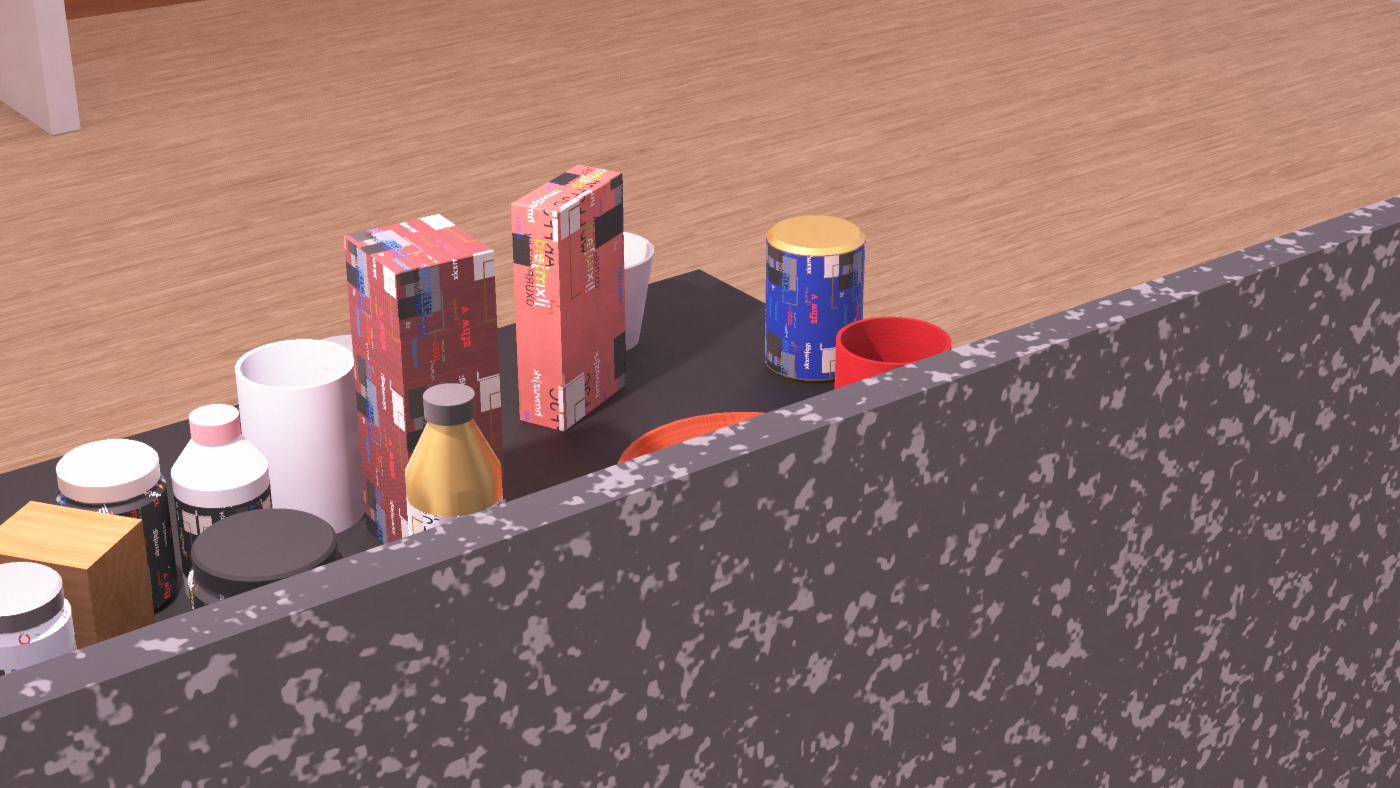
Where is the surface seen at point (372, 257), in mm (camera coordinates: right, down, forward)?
(-200, -83, 1357)

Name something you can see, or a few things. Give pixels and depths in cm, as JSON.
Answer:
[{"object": "box", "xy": [569, 295], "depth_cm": 157.2}]

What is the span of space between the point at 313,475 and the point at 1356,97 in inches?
133.34

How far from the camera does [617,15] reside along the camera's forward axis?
16.108ft

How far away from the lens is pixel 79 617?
129.4 centimetres

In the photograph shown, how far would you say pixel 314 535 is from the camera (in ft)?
4.20

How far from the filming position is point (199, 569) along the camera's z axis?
1.25 metres

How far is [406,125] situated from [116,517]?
298.8cm

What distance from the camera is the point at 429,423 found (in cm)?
129.6

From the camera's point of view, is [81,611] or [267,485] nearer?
[81,611]

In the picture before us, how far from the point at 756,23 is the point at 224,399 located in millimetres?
2023

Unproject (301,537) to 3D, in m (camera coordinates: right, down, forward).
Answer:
(-0.229, 0.083, 1.278)

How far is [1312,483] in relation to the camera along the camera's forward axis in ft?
3.18

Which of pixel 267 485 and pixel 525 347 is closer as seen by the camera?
pixel 267 485

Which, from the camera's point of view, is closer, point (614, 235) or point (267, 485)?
point (267, 485)

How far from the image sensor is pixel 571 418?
63.48 inches

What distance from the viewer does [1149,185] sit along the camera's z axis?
3955 millimetres

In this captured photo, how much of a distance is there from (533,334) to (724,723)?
81.9cm
